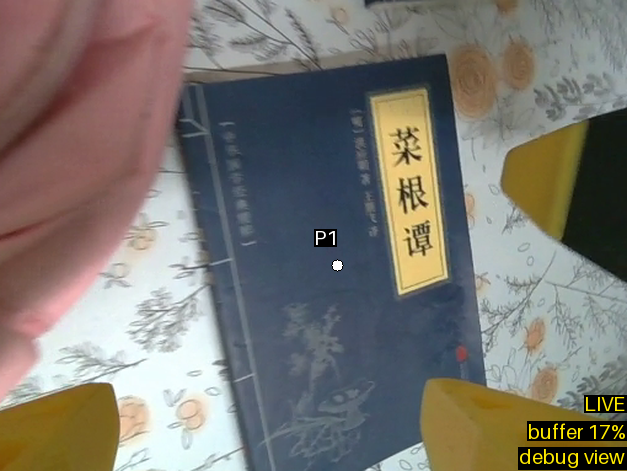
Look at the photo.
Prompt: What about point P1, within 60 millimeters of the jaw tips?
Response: No

